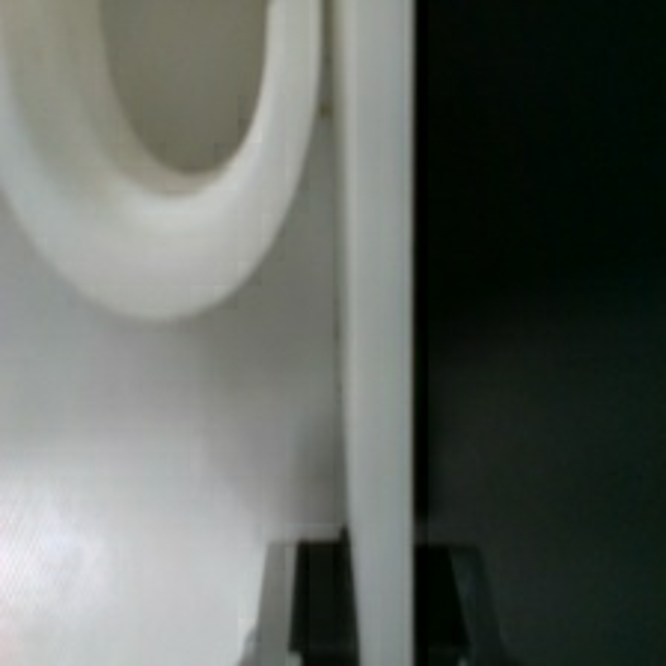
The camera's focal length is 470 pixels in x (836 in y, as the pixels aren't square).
Work out how far the spot at pixel (426, 99) is from the camera's viewpoint. Answer in cm. Round it. The camera is 8 centimeters from the spot at pixel (426, 99).
Give an estimate of the distance between the spot at pixel (459, 429) and the spot at pixel (426, 99). Answer in cm. Round it. approx 4 centimeters
which of the spot at pixel (167, 283) and the spot at pixel (524, 43) does the camera see from farther away It's the spot at pixel (524, 43).
